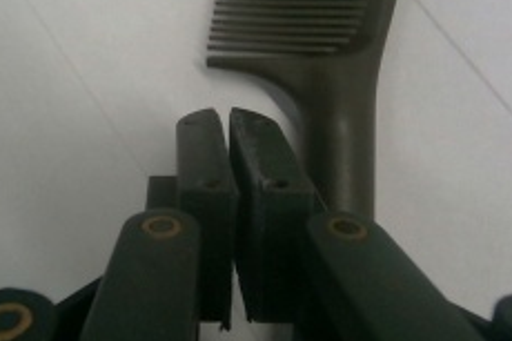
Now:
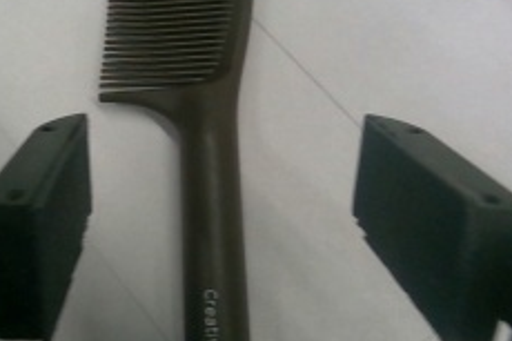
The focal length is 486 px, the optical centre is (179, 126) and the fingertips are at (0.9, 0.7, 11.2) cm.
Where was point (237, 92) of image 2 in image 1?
[376, 71]
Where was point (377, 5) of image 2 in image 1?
out of view
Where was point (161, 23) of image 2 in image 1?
out of view
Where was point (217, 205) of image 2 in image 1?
[347, 206]
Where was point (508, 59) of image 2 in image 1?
out of view
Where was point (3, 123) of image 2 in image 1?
[88, 81]
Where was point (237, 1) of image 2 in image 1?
out of view
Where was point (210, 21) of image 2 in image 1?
out of view
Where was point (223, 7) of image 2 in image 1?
out of view
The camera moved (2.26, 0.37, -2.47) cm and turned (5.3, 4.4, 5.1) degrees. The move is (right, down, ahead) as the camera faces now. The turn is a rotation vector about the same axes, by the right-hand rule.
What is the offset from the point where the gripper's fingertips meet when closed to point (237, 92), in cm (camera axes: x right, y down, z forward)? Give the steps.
In image 1: (376, 71)
Lens distortion: small
Without the rotation = (376, 71) rotated by (-5.3, -4.4, -5.1) degrees = (329, 102)
Disparity in x = 329 - 237 = 92 px
Pixels from centre = 329 - 179 = 150 px
Depth = (focal length * move right - pixels from centre * move ahead) / disparity = (486 * 2.26 - 150 * (-2.47)) / 92 = (1098.36 - (-370.5)) / 92 = 1468.86 / 92 = 16.0 cm
Right of the camera = (x - centre x) * depth / focal length = (237 - 179) * 16.0 / 486 = 1.9 cm
Down from the camera = (y - centre y) * depth / focal length = (92 - 126) * 16.0 / 486 = -1.1 cm
Offset = (right, down, depth) - fingertips = (1.9, -1.1, 16.0) - (0.9, 0.7, 11.2) = (1.0, -1.8, 4.8) cm
Between the fingers? no
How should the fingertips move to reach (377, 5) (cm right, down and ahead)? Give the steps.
In image 1: out of view, so can't triangulate
Depth: about 17.2 cm
Right of the camera = (x - centre x) * depth / focal length = (377 - 179) * 17.2 / 486 = 7.0 cm
Down from the camera = (y - centre y) * depth / focal length = (5 - 126) * 17.2 / 486 = -4.3 cm
Offset = (right, down, depth) - fingertips = (7.0, -4.3, 17.2) - (0.9, 0.7, 11.2) = (6.1, -5.0, 6.0) cm
Between the fingers? no
